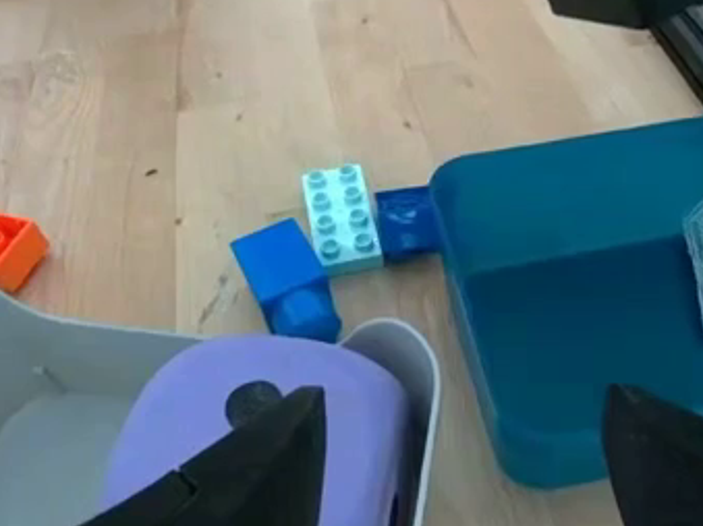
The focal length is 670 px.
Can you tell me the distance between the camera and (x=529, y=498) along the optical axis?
0.25m

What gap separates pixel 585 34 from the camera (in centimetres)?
42.8

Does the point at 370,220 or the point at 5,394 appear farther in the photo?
the point at 370,220

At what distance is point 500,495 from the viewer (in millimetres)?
250

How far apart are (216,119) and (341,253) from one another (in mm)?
142

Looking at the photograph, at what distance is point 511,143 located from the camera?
372 millimetres

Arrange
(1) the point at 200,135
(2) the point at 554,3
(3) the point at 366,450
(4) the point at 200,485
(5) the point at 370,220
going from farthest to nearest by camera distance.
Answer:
(1) the point at 200,135 → (5) the point at 370,220 → (2) the point at 554,3 → (3) the point at 366,450 → (4) the point at 200,485

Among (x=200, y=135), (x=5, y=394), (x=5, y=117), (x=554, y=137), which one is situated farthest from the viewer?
(x=5, y=117)

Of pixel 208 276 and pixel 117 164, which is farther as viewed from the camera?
pixel 117 164

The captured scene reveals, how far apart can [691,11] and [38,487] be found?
429mm

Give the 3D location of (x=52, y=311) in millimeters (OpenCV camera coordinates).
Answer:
(-143, 24, 332)

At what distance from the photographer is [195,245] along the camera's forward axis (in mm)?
348

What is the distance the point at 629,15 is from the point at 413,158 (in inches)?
7.55

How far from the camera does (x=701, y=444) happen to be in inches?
3.01

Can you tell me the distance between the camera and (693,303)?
0.29m

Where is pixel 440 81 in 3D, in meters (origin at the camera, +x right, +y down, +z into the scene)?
(0.055, -0.110, 0.412)

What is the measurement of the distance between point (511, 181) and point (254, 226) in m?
0.14

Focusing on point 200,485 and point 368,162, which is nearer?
point 200,485

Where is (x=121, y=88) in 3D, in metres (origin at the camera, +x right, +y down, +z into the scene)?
(-0.145, -0.111, 0.441)

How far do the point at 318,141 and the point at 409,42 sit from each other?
0.11 meters

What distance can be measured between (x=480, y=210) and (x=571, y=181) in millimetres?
41

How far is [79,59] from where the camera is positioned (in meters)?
0.47

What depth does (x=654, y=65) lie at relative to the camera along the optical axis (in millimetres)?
401
